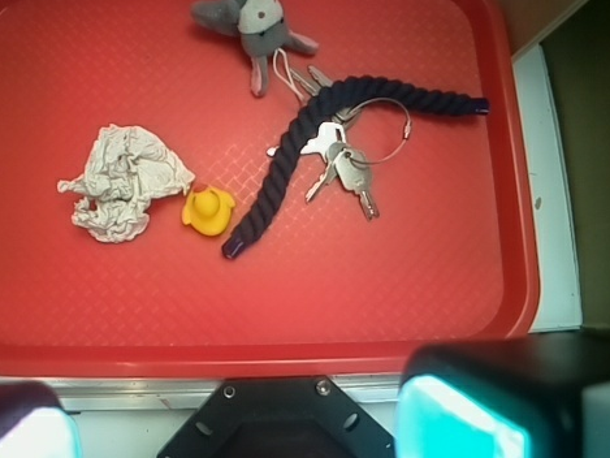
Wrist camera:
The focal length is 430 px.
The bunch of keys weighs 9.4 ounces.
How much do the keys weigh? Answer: The keys weigh 9.4 ounces.
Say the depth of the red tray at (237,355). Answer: Around 10.6 inches
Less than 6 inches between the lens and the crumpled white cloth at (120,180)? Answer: No
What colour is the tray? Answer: Red.
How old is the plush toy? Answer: Can't tell from the photo.
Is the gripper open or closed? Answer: Open.
